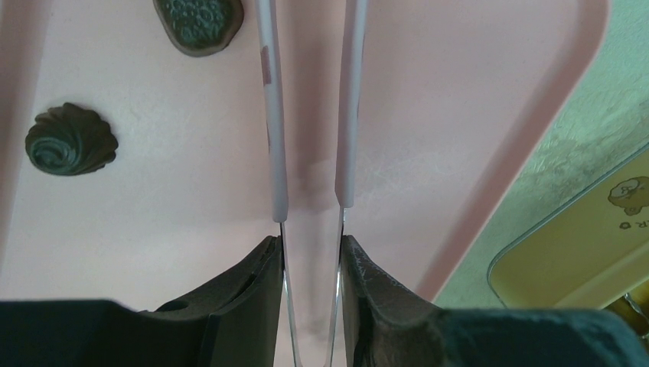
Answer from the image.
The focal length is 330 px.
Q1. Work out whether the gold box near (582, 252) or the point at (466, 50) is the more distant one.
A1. The gold box near (582, 252).

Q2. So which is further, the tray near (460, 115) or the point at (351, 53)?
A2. The tray near (460, 115).

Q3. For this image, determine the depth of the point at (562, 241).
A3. Approx. 7.3 inches.

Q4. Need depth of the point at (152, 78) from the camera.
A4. Approx. 5.2 inches.

